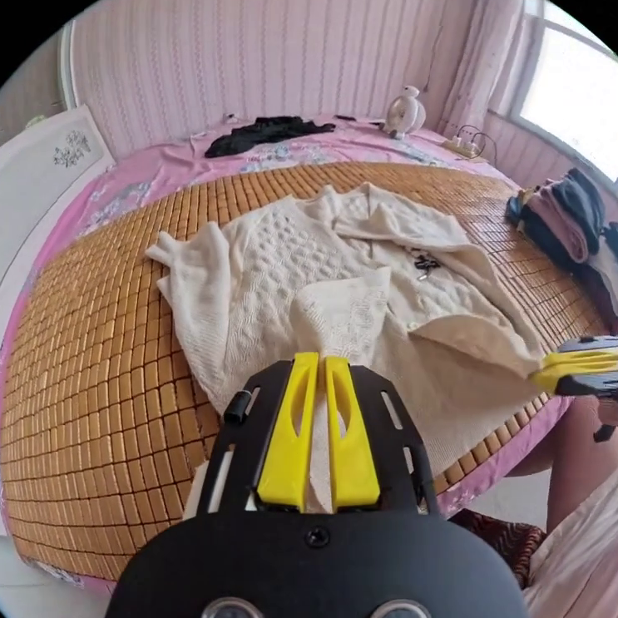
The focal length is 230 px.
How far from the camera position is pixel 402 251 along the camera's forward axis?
506 millimetres

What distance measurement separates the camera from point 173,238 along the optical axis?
550 mm

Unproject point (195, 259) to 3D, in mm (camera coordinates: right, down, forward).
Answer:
(-232, -108, 455)

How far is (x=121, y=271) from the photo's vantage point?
0.493 meters

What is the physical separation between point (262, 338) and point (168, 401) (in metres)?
0.173

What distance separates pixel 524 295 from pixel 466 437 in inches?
17.60

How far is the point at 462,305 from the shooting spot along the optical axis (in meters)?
0.401

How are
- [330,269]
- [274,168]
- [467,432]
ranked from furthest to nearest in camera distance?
[274,168] > [330,269] > [467,432]

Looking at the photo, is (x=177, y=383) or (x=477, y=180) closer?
(x=177, y=383)

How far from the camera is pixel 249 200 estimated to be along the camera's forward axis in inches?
25.38

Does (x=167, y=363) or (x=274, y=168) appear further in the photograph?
(x=274, y=168)

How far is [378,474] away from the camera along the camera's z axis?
57mm

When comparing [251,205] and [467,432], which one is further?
[251,205]

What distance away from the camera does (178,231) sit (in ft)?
1.860

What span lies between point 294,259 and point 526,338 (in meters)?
0.498

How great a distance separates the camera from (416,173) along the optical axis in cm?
85.5

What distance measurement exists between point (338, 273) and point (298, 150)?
0.836m

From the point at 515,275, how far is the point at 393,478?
71.3 centimetres

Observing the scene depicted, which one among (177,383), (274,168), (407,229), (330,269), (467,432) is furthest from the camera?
(274,168)

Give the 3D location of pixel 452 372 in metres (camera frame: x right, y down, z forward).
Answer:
(0.215, 0.087, 0.301)

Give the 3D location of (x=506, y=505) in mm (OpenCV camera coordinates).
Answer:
(907, 849, 567)

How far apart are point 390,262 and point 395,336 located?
0.196 metres

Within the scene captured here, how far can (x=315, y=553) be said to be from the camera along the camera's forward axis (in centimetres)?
3.3
